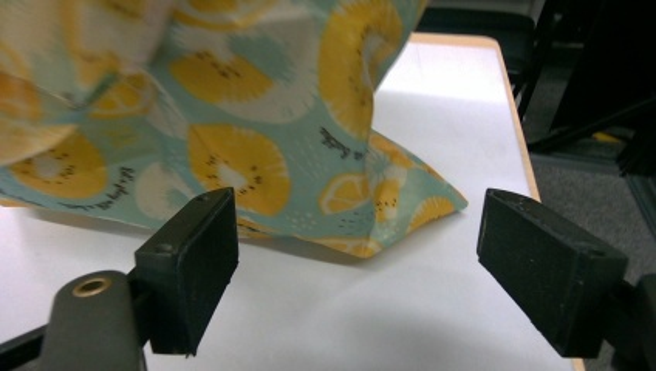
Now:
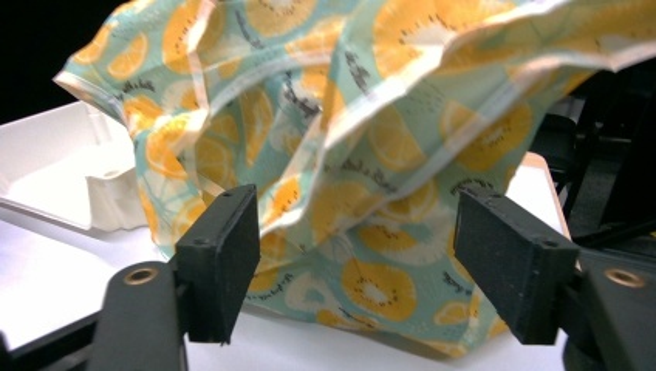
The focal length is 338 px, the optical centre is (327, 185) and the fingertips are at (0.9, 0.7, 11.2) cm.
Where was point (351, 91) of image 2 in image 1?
out of view
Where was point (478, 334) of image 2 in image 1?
[397, 227]
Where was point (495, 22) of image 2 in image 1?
out of view
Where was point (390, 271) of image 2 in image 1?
[241, 136]
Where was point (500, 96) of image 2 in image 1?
out of view
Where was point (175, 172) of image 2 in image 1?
out of view
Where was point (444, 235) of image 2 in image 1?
[312, 63]
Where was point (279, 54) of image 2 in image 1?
out of view
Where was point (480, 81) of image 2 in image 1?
out of view
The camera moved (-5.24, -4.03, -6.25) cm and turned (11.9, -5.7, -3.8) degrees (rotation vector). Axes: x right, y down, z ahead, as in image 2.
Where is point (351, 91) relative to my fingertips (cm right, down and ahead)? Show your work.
Match in image 1: out of view, so can't triangulate
Depth by eye ≈ 13.0 cm
Right of the camera = (x − centre x) × depth ÷ focal length = (351 − 327) × 13.0 ÷ 338 = 0.9 cm
Down from the camera = (y − centre y) × depth ÷ focal length = (91 − 185) × 13.0 ÷ 338 = -3.6 cm
Offset = (right, down, depth) − fingertips = (0.9, -3.6, 13.0) − (0.9, 0.7, 11.2) = (0.0, -4.3, 1.8) cm
Would closing now pinch that exact spot? no
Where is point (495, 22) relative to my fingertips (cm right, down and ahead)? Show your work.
Match in image 1: out of view, so can't triangulate
Depth by eye ≈ 10.3 cm
Right of the camera = (x − centre x) × depth ÷ focal length = (495 − 327) × 10.3 ÷ 338 = 5.1 cm
Down from the camera = (y − centre y) × depth ÷ focal length = (22 − 185) × 10.3 ÷ 338 = -5.0 cm
Offset = (right, down, depth) − fingertips = (5.1, -5.0, 10.3) − (0.9, 0.7, 11.2) = (4.2, -5.7, -0.9) cm
Would closing now pinch that exact spot? no
